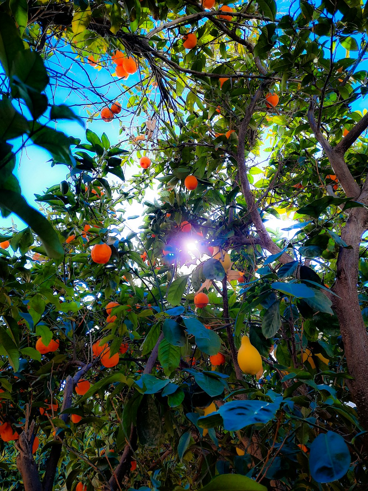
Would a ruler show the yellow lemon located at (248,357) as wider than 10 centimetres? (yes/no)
No
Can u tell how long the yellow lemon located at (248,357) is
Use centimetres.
11.1
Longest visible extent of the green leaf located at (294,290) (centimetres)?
9.0
